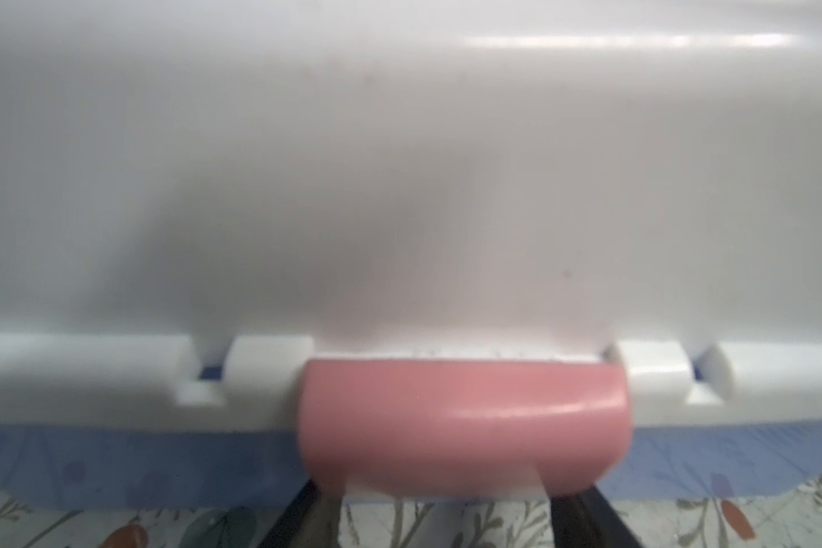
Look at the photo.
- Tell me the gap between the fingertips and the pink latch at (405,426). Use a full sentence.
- Measured from the fingertips, the pink latch at (405,426) is 0.048 m away.
